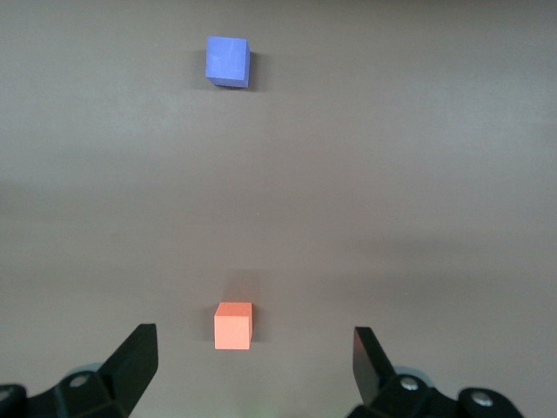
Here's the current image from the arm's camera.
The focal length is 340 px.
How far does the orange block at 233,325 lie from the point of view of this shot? 23.1 inches
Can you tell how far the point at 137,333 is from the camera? 5.8 inches
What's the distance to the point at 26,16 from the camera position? 21.7 inches
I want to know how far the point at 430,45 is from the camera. 22.1 inches
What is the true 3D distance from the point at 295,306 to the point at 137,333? 20.4 inches
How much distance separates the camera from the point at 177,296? 25.1 inches
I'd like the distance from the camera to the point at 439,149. 23.3 inches
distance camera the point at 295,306 25.2 inches
